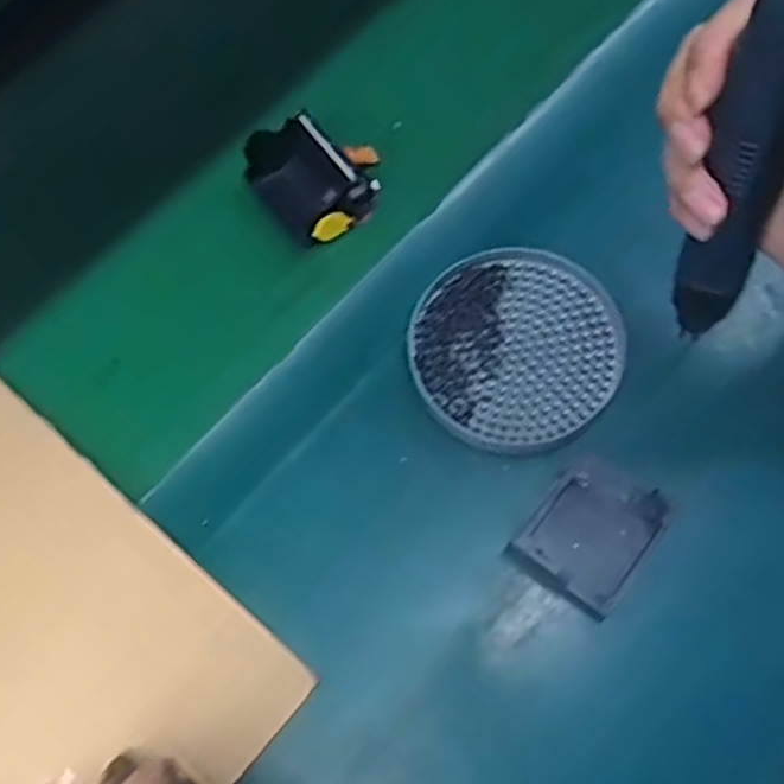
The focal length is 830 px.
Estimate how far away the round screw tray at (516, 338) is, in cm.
45.6
